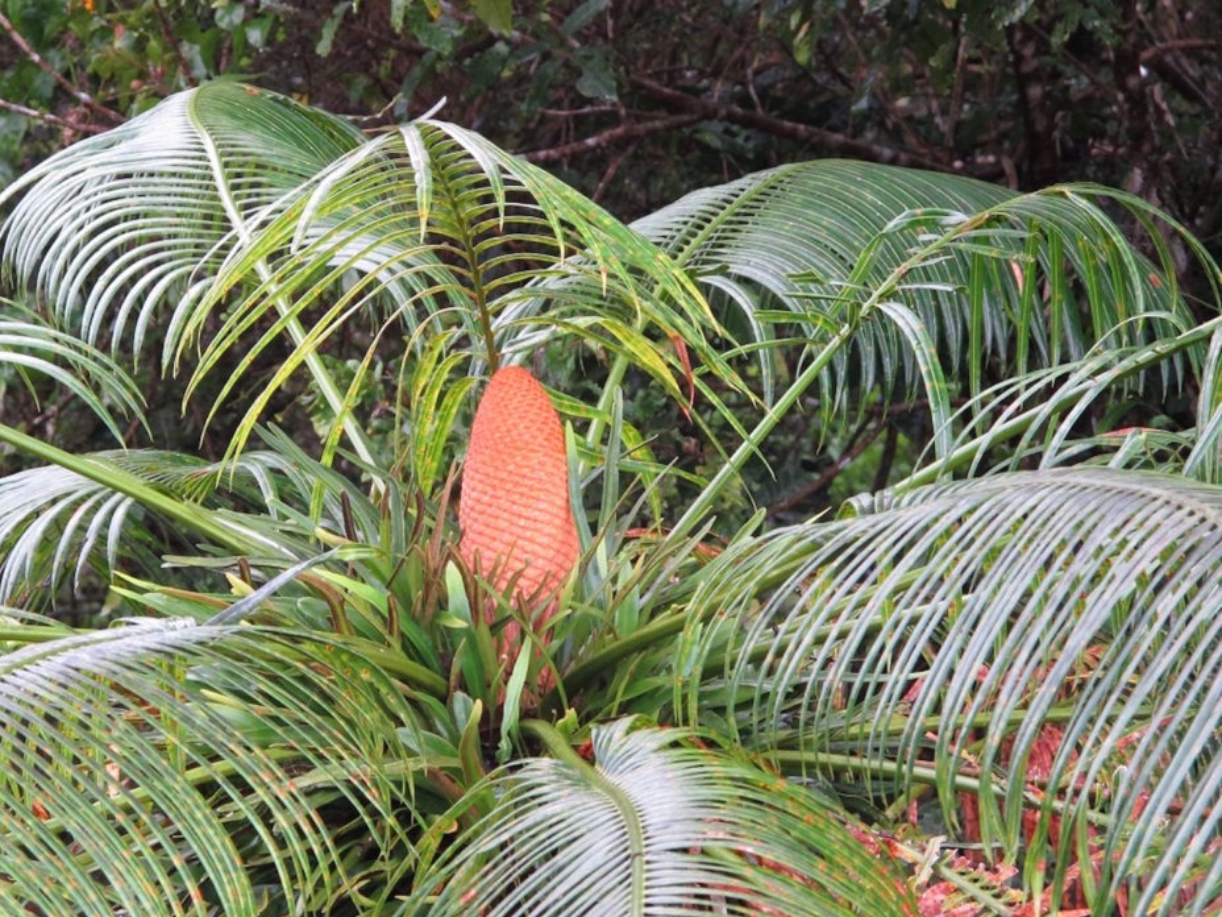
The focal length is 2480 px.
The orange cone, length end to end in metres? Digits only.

0.39

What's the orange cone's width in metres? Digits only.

0.15

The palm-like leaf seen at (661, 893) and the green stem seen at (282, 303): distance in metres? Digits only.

1.40

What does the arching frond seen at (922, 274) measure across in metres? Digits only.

0.35

